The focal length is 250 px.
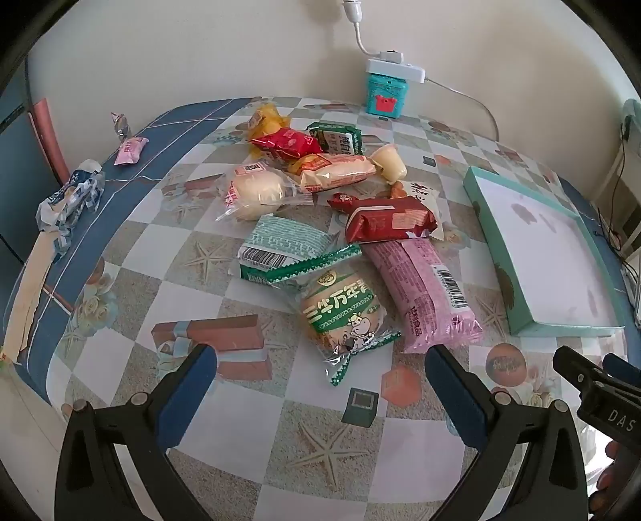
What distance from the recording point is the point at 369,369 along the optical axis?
156 mm

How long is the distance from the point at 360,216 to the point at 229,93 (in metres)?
0.580

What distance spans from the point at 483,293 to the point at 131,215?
1.323 ft

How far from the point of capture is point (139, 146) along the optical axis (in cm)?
31.9

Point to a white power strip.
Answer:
(396, 68)

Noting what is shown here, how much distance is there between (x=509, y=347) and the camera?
16.3 cm

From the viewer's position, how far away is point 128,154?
0.294 metres

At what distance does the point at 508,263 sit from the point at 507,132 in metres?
0.499

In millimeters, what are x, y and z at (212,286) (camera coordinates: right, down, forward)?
(-87, 9, 188)

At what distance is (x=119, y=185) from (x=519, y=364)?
1.846ft

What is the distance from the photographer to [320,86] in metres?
0.441

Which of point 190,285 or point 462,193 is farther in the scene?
point 462,193

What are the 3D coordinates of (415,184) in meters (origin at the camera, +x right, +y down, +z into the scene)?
(0.107, -0.101, 0.246)

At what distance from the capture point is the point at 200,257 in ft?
0.670

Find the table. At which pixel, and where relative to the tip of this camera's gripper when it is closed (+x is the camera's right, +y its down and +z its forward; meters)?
(168, 249), offset (-0.148, -0.060, 0.078)

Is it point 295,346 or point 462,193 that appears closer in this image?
point 295,346

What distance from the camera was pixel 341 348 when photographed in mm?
144

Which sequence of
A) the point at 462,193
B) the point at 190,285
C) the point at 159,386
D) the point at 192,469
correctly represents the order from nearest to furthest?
the point at 159,386 < the point at 192,469 < the point at 190,285 < the point at 462,193

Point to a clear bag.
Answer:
(256, 192)

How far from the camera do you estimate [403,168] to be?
0.854 feet
